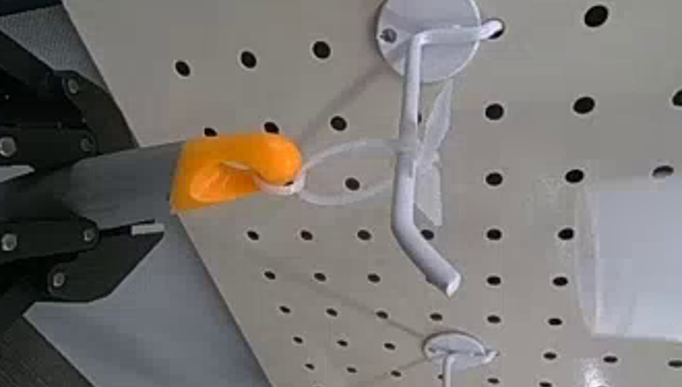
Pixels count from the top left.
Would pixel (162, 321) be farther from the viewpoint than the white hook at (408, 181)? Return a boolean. true
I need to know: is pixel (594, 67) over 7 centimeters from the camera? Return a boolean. true
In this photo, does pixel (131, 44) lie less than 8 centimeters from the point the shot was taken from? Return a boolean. false
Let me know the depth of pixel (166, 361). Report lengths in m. Close to 0.396 meters.
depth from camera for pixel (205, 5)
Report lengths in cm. Roughly 15.9 centimeters.
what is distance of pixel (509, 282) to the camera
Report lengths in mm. 206 millimeters.
